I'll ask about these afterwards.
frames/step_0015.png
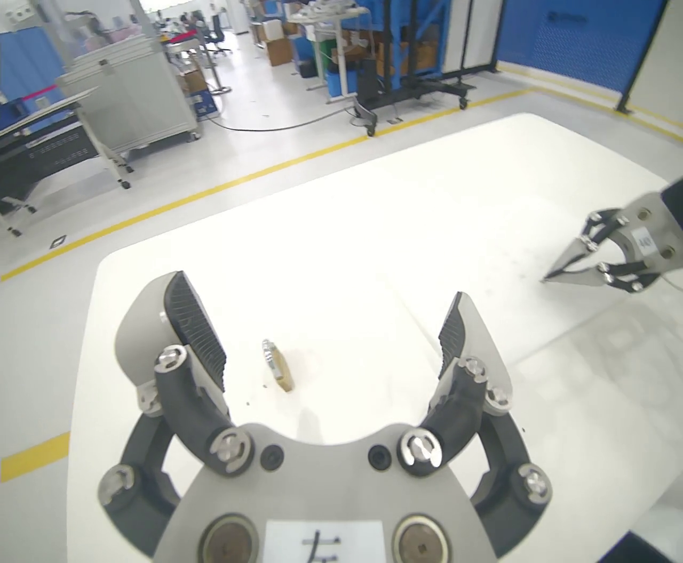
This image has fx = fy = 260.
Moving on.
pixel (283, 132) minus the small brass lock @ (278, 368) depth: 2.18m.
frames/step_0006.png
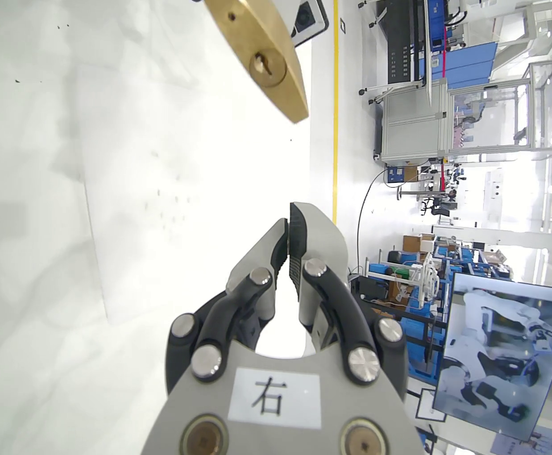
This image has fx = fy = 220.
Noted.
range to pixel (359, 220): 2.77m.
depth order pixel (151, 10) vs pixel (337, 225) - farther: Pixel (337, 225).
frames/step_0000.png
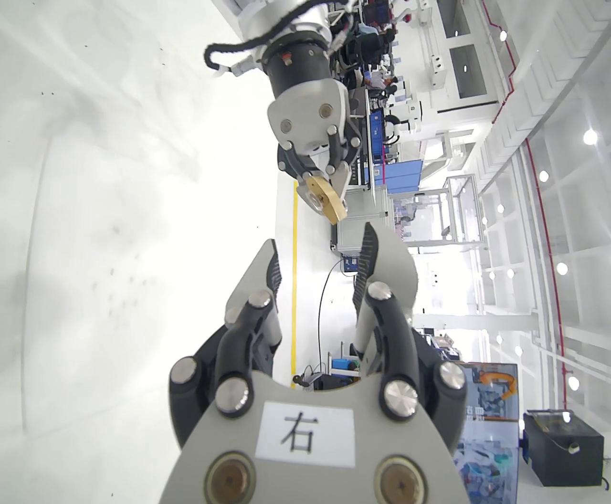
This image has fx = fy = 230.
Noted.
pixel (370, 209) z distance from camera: 3.26m.
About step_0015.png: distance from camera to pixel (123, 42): 1.88m.
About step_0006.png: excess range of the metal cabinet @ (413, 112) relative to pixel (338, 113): 0.46m.
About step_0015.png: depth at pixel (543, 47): 2.25m.
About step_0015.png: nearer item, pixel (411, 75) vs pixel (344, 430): Pixel (344, 430).
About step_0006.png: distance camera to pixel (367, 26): 2.36m.
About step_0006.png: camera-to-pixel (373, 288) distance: 2.29m.
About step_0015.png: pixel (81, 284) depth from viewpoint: 1.46m.
